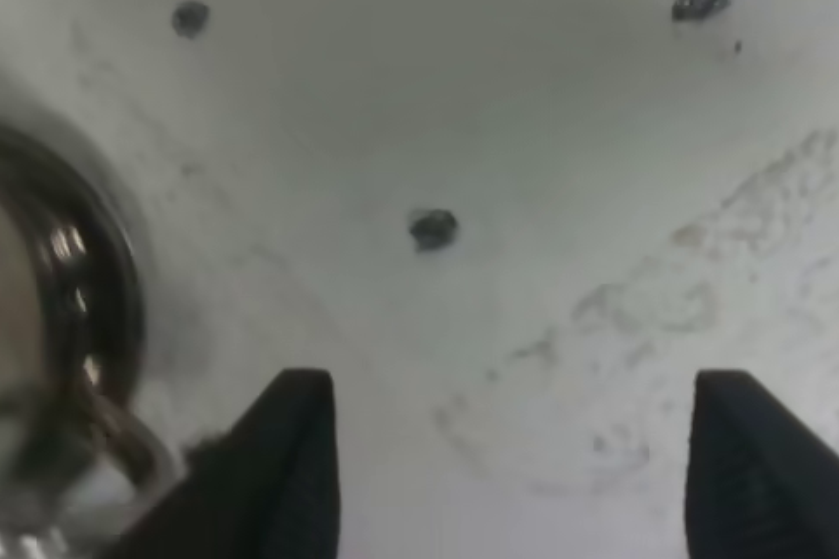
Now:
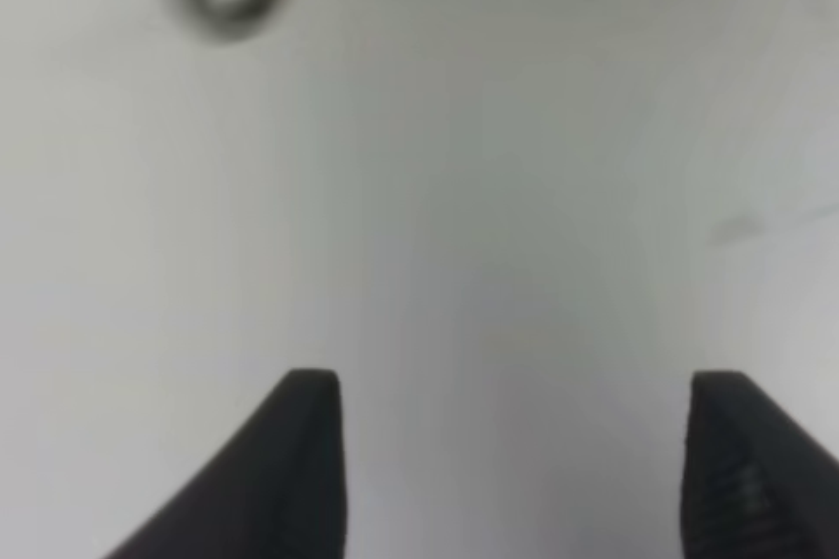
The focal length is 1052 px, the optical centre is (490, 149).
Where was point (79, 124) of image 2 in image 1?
out of view
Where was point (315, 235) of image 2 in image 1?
out of view
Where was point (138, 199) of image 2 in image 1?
out of view
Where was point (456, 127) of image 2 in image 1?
out of view
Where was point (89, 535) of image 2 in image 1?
out of view
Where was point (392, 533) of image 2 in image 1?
out of view
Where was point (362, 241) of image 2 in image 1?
out of view
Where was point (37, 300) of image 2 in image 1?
out of view
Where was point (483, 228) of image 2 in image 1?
out of view
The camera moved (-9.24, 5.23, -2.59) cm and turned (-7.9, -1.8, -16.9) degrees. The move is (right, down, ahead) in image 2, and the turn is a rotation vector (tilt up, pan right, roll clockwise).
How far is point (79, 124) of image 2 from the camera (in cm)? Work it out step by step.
Match in image 1: out of view, so can't triangulate
Depth by eye: about 29.4 cm
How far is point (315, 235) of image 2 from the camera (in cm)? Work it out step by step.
Match in image 1: out of view, so can't triangulate
Depth by eye: about 28.7 cm
